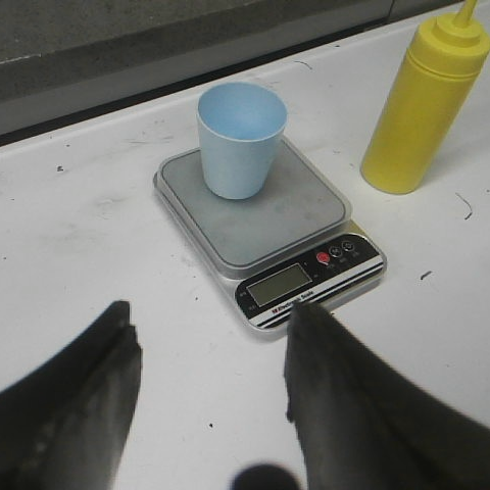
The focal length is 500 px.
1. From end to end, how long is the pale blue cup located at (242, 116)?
9.9 cm
